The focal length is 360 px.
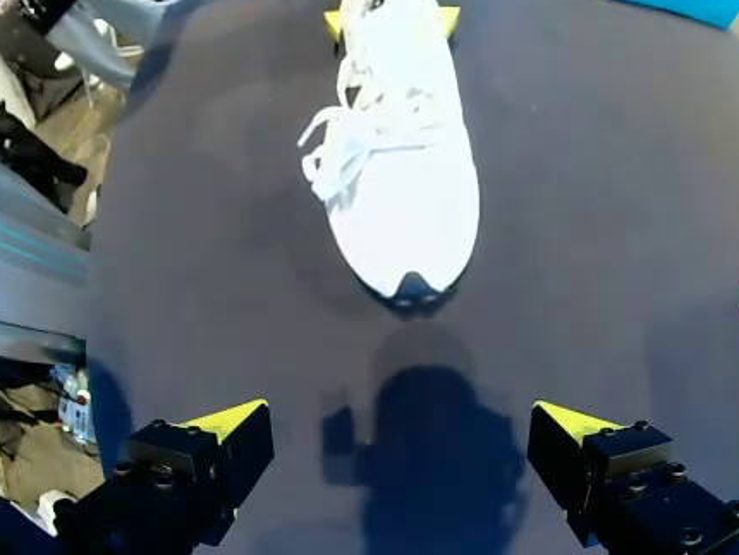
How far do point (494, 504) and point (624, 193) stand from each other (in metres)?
0.263

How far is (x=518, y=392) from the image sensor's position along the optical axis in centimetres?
22.1

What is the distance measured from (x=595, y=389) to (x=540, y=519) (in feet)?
0.343

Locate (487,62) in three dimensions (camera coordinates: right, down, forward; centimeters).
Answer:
(10.7, -20.4, 28.5)

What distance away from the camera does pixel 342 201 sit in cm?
20.2

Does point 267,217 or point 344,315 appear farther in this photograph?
point 267,217

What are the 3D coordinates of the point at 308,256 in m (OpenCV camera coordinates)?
(-0.045, -0.015, 0.265)

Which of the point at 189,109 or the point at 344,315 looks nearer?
the point at 344,315

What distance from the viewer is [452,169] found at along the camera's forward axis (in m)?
0.196

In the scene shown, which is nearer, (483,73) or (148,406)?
(148,406)

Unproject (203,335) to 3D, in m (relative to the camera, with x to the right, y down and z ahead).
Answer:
(-0.132, 0.046, 0.264)

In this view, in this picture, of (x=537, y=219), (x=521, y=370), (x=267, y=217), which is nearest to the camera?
(x=521, y=370)

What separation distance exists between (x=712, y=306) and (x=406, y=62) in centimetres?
31.2

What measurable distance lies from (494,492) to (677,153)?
0.342 metres

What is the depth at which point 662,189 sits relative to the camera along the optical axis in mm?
233

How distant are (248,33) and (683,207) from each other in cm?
49.9

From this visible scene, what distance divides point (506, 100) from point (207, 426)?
31.5 centimetres

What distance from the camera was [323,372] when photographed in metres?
0.244

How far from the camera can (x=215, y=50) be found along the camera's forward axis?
348mm

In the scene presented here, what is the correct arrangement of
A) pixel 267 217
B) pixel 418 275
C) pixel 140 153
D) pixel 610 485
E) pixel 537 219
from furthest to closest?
pixel 140 153, pixel 267 217, pixel 537 219, pixel 418 275, pixel 610 485

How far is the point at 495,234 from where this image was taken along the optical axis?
0.248 meters

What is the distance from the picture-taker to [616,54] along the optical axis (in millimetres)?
270

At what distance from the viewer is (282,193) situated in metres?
0.281
